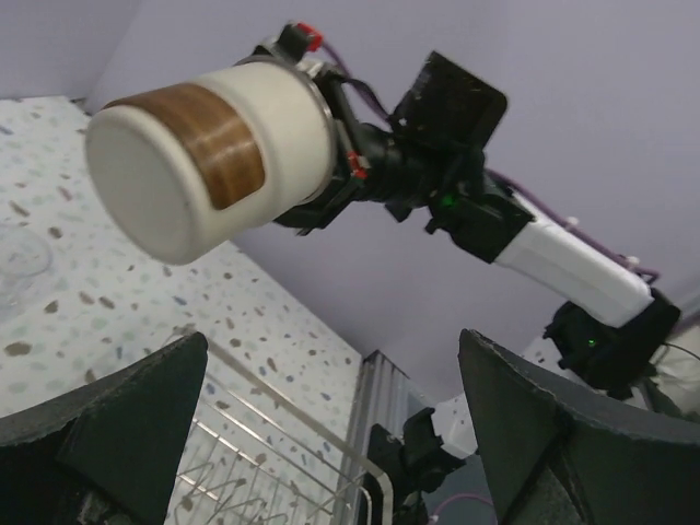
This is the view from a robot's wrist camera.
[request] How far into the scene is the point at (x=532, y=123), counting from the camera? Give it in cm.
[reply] It's about 68 cm away.
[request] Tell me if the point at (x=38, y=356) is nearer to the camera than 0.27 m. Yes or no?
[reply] no
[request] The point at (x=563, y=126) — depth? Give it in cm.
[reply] Approximately 67 cm.
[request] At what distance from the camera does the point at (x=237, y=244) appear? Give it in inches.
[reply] I'd say 33 in.
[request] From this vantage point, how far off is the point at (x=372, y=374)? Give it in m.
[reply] Estimated at 0.84 m.
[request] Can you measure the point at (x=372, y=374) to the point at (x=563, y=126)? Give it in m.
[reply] I'd say 0.55 m.
